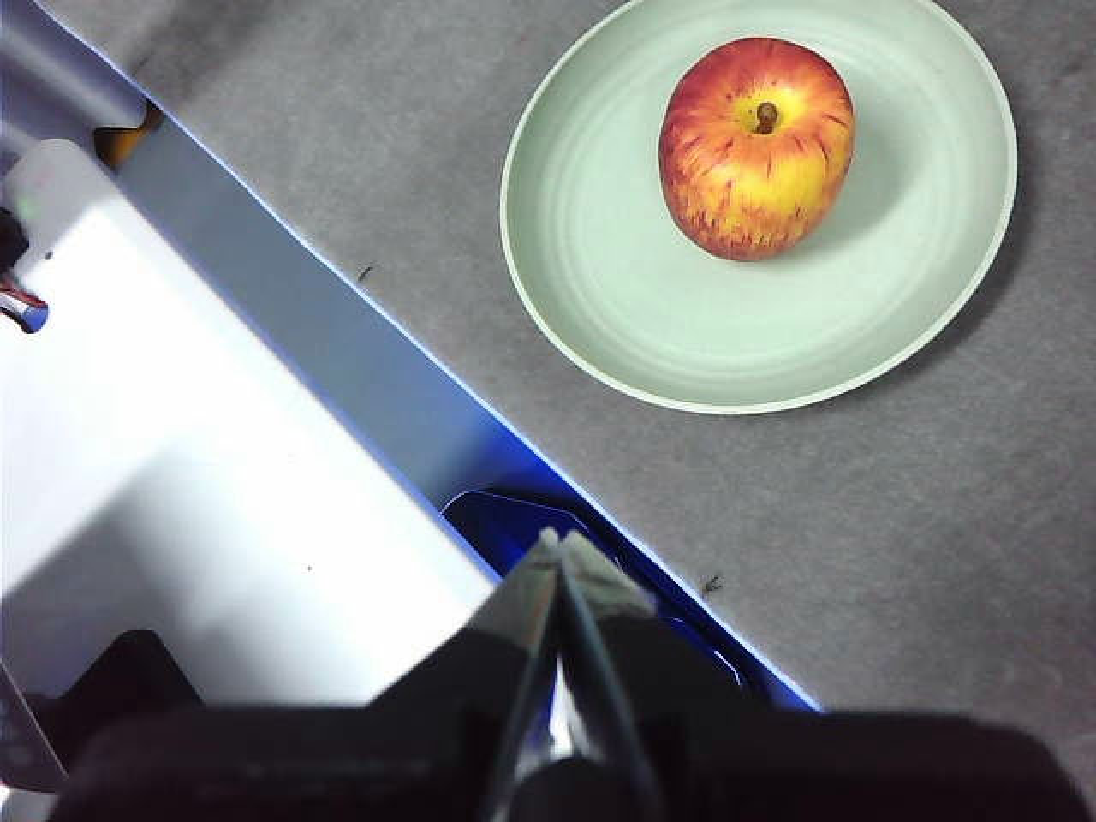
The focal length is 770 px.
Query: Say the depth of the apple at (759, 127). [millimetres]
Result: 269
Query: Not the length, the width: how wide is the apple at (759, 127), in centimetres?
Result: 6.6
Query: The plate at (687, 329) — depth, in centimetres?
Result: 32.2
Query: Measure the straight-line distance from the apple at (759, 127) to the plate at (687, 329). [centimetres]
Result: 8.5
